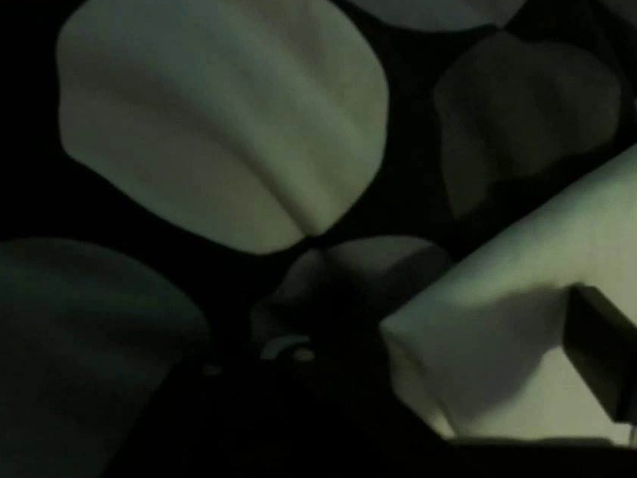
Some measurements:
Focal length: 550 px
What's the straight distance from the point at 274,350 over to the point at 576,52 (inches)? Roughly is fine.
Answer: Close to 5 inches.
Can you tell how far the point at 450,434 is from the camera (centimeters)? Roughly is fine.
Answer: Its depth is about 15 centimeters.
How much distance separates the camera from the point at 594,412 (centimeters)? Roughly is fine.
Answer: Roughly 18 centimeters from the viewpoint.
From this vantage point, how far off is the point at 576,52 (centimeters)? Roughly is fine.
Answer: Its depth is about 18 centimeters.
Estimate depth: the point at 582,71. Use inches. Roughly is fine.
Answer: Roughly 7 inches from the viewpoint.
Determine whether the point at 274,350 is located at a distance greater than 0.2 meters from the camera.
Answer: No
